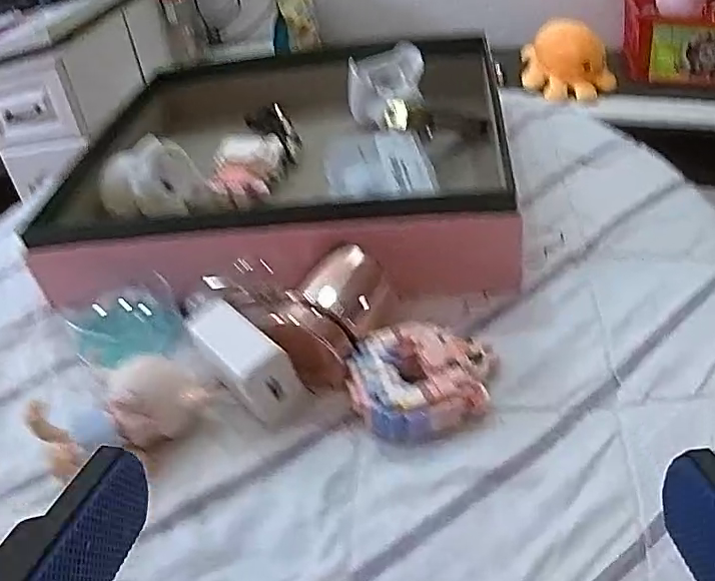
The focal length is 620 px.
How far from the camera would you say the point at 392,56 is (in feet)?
1.413

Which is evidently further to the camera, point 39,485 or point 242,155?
point 242,155

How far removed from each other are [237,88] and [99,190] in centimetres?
15.9

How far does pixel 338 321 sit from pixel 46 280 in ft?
0.645

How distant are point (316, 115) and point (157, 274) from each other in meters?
0.222

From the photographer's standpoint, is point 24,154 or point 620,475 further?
point 24,154

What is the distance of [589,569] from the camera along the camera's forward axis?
0.621 feet

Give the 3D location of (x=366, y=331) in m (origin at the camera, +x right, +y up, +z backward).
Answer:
(0.004, -0.018, -0.273)

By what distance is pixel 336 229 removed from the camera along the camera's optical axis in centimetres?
29.2

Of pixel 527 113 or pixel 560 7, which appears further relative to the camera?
pixel 560 7

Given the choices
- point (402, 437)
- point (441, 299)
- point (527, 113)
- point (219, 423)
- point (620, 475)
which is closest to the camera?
point (620, 475)

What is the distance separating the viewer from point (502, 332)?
28.5 cm

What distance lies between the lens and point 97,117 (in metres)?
1.198

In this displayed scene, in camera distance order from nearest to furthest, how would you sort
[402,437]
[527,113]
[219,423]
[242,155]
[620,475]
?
[620,475] < [402,437] < [219,423] < [242,155] < [527,113]

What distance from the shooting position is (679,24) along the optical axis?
1.040m

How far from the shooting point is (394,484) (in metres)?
0.233

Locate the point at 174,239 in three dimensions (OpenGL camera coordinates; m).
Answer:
(-0.094, 0.026, -0.307)

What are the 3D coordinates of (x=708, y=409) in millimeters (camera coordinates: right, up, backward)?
(147, -51, -228)

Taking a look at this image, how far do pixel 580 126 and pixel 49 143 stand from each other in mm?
1151

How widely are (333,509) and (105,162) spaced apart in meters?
0.309

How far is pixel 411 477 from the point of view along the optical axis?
0.234m

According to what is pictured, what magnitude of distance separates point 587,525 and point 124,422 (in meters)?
0.193

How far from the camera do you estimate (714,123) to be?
3.272 ft
